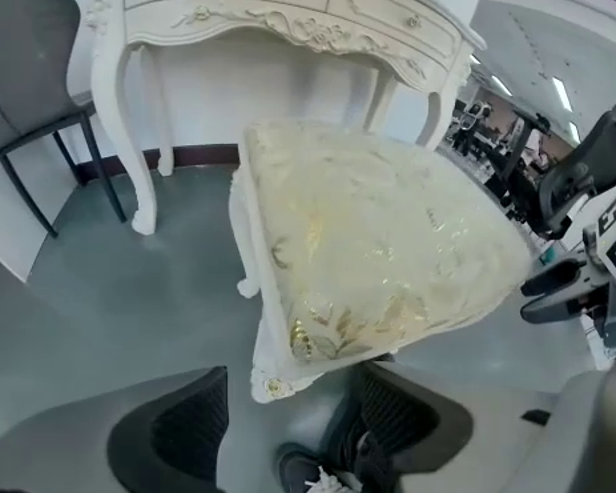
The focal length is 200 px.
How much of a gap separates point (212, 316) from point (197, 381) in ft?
1.514

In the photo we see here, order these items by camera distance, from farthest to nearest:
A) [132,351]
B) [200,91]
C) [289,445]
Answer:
[200,91]
[132,351]
[289,445]

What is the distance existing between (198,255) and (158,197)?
14.10 inches

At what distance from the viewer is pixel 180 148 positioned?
764 millimetres

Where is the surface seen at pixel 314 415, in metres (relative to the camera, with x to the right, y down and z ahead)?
(0.021, 0.368, 0.354)

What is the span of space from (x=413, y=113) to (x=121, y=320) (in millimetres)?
1498

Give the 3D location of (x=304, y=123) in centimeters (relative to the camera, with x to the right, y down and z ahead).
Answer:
(-0.3, -14.5, 22.2)

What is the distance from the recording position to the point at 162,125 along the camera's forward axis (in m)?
0.619

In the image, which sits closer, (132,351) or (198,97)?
(132,351)

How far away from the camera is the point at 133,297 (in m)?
0.424

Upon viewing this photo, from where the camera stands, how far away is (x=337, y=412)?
36.8 centimetres

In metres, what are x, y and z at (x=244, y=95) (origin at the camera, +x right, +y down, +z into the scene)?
(-0.246, -0.623, 0.709)

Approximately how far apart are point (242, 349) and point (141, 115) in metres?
0.945

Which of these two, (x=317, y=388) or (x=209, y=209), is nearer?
(x=317, y=388)

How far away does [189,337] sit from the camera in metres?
0.405

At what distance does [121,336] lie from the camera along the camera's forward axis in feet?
1.167

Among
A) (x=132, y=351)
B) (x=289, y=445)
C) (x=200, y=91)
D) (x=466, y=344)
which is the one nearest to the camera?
(x=289, y=445)

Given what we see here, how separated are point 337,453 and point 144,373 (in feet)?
1.561

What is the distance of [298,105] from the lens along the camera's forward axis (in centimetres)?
81.6

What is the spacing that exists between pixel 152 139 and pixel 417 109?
4.233 ft

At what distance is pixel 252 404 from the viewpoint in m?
0.341

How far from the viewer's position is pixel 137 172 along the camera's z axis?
0.431 m

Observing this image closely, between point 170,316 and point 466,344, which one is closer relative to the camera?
point 170,316
